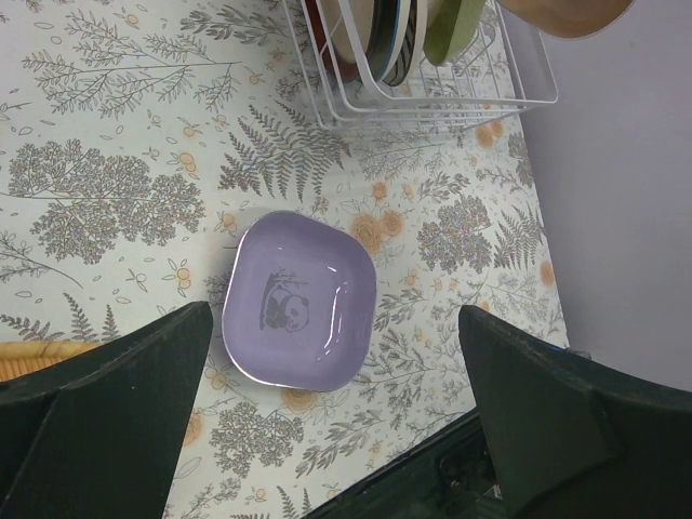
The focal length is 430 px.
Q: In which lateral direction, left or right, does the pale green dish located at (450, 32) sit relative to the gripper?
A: right
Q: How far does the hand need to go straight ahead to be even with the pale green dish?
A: about 12 in
